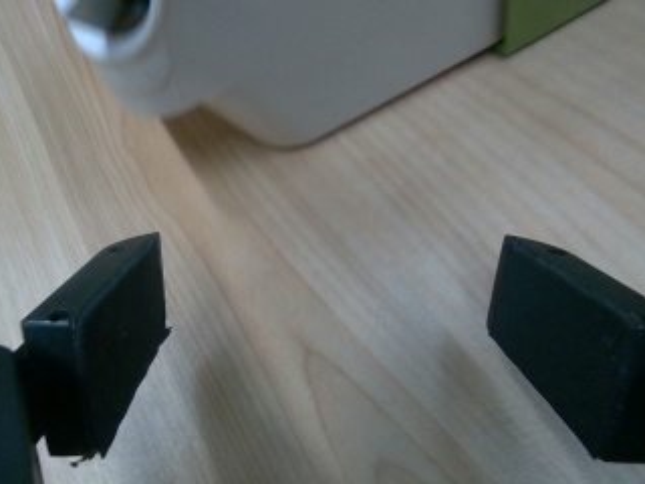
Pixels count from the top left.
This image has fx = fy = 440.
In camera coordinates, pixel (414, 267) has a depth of 5.0 inches.
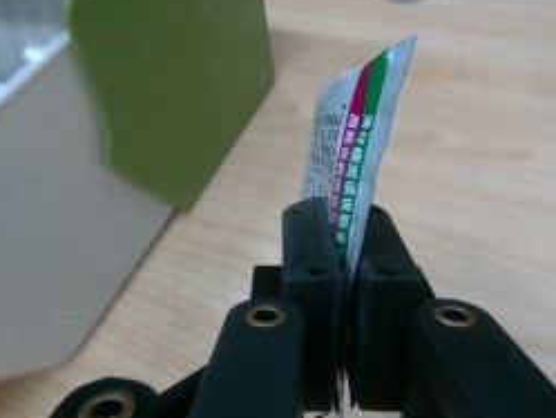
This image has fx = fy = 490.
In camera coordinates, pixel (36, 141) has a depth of 6.4 inches.
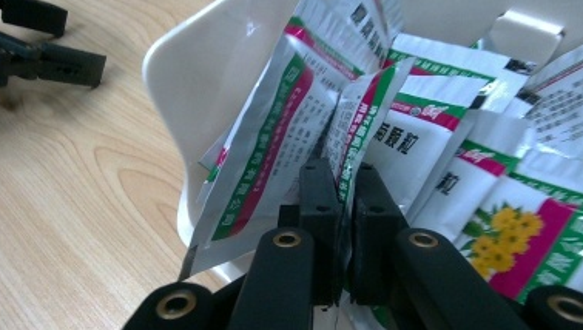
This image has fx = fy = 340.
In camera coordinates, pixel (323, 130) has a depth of 4.8 inches.
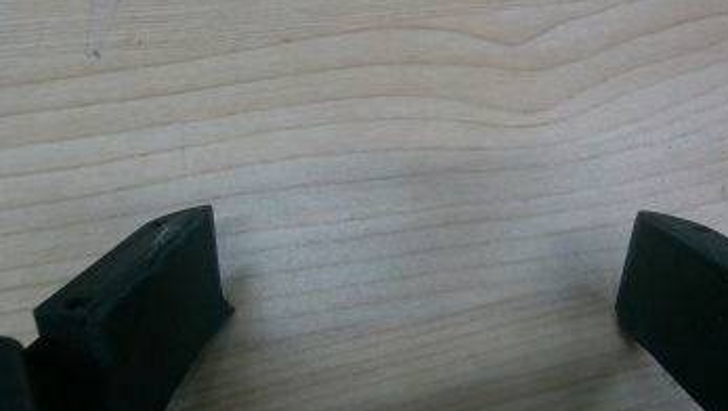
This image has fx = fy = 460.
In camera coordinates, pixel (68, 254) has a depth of 4.2 inches.
